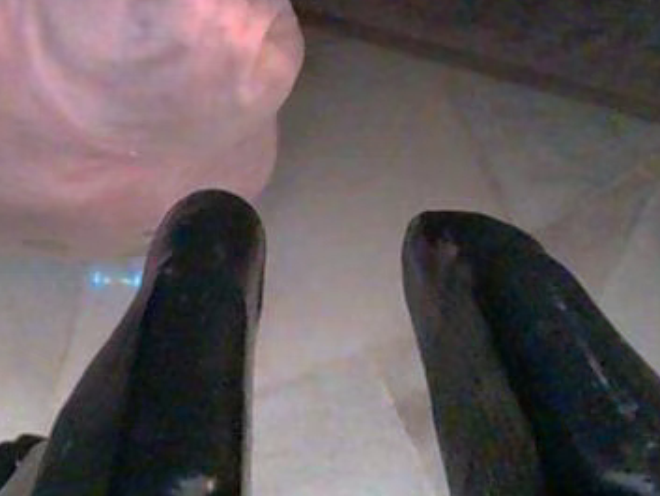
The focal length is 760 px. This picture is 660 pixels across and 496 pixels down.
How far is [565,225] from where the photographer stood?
0.655m

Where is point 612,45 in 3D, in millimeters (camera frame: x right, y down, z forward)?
(136, -99, 381)

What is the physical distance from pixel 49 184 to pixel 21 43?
8.6 centimetres

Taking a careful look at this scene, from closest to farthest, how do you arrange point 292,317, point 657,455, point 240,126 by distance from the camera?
point 657,455 → point 240,126 → point 292,317

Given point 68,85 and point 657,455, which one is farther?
point 68,85

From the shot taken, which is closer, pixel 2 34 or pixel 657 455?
pixel 657 455

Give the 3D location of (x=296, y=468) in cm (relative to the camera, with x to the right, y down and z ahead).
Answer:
(-2.9, 17.7, 62.8)

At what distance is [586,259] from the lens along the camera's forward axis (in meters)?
0.660

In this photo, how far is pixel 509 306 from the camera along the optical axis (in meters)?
0.074

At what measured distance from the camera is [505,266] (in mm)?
80

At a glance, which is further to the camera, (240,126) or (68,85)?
(240,126)

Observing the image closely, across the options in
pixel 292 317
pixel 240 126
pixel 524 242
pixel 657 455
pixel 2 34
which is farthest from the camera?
pixel 292 317

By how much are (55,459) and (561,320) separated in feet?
0.149

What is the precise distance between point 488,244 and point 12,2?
0.992 ft

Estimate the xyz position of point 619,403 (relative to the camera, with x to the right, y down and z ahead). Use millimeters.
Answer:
(23, 12, 65)

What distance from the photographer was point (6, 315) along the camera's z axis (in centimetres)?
59.4

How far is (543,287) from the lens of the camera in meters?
0.076

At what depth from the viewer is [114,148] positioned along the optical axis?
37.2 cm

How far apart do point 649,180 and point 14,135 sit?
1.717ft

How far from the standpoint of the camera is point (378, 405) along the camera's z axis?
2.086ft

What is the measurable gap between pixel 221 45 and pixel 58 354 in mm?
369

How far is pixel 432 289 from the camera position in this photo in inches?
3.63
